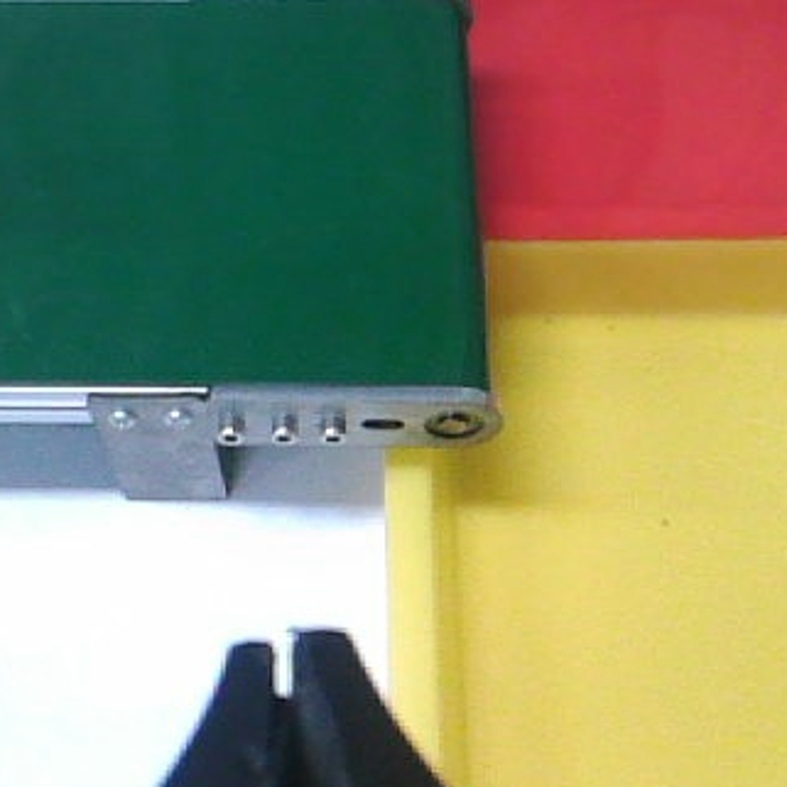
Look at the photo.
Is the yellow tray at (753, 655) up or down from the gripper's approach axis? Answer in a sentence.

For pointing at the yellow tray at (753, 655), the required vertical shift in the gripper's own frame is down.

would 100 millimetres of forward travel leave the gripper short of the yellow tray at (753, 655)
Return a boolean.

True

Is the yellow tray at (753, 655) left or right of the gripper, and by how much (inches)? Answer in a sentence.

Laterally, the yellow tray at (753, 655) lies away from the gripper tips by 5.3 inches right.

